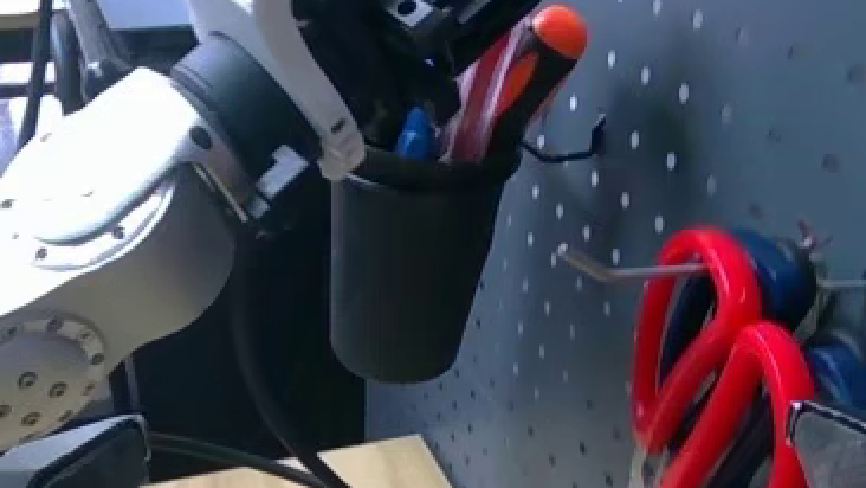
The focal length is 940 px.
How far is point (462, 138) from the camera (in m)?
0.342
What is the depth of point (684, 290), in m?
0.264
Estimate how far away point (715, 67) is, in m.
0.290
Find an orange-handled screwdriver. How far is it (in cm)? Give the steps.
Location: (552, 43)
Edge pixels: (488, 134), (574, 12)
Size in the image = sqrt((574 - 488)^2 + (134 - 12)^2) = 149 px
Physical size: about 5.1 cm
Depth = focal length * physical size / size in the image = 940 * 5.1 / 149 = 32.2 cm
